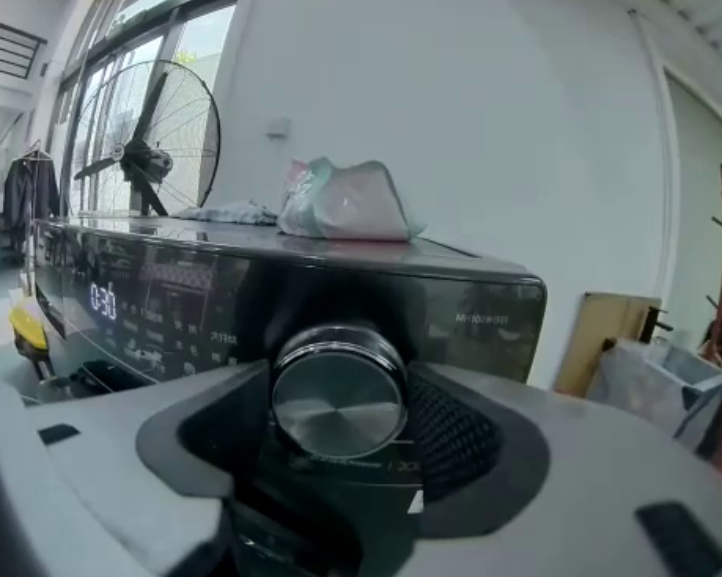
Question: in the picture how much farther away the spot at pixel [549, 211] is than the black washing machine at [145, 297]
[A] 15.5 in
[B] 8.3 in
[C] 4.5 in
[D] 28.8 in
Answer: D

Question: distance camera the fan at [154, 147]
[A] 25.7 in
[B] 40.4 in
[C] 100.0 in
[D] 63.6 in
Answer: A

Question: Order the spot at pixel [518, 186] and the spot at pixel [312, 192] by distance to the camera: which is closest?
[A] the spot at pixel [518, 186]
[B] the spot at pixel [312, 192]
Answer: B

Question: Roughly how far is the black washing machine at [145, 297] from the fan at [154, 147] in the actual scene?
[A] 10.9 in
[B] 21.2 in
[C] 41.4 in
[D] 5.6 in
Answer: C

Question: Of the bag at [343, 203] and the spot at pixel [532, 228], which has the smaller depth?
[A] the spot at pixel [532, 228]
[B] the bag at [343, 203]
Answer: B

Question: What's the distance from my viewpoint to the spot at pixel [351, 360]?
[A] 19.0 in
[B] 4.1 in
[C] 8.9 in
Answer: B

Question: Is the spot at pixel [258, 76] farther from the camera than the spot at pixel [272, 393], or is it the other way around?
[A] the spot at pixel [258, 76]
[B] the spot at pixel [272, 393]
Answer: A

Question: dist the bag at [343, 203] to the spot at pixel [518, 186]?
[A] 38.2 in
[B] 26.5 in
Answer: A

